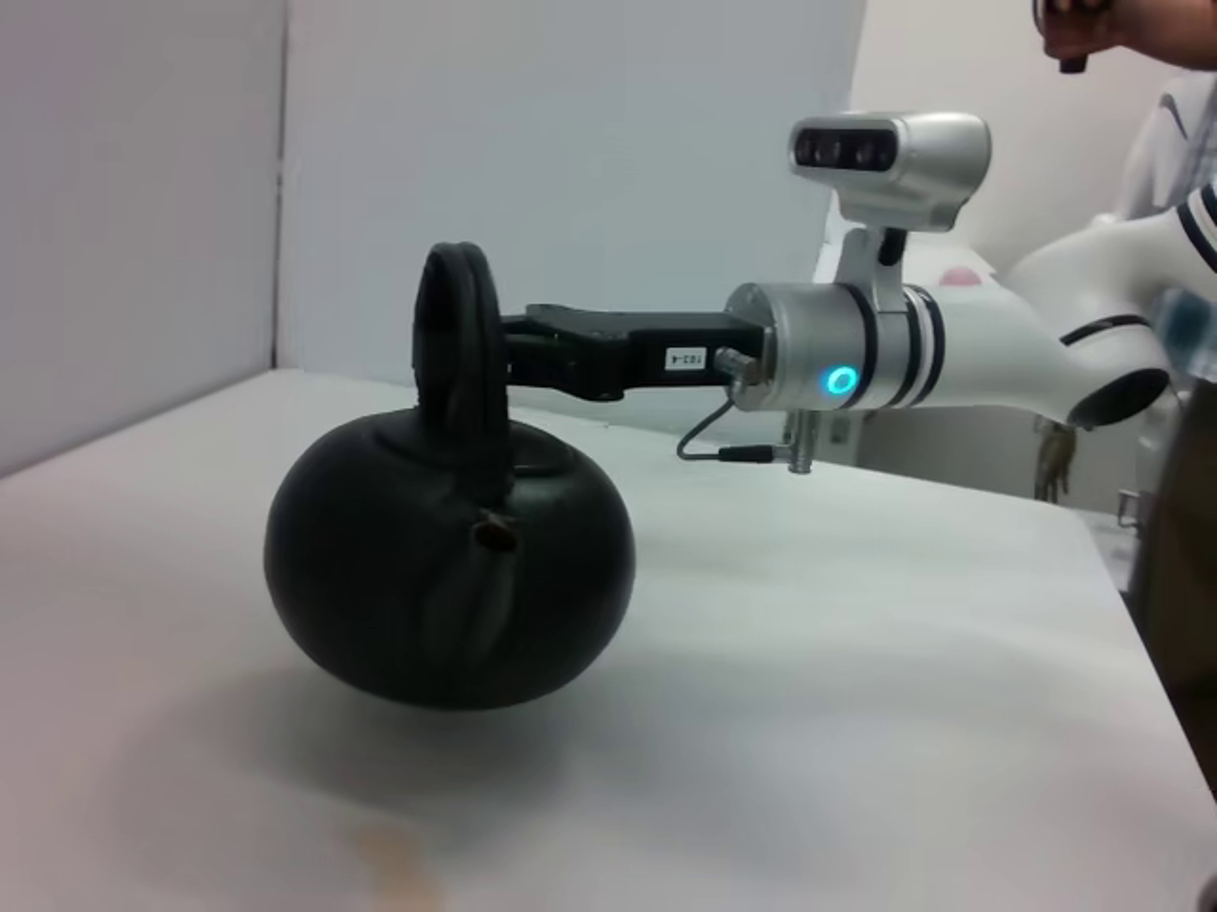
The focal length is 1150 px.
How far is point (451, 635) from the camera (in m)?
0.355
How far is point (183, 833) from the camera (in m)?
0.366
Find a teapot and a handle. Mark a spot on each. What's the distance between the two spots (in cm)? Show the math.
Teapot: pixel (447, 559), depth ≈ 35.1 cm
Handle: pixel (459, 323), depth ≈ 36.1 cm
Difference in the image plane ≈ 7.3 cm
Depth difference = 36.1 - 35.1 = 1.0 cm
Total distance = √(difference in the image plane² + depth difference²) = √(7.3² + 1.0²) = 7.4 cm
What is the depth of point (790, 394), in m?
0.472
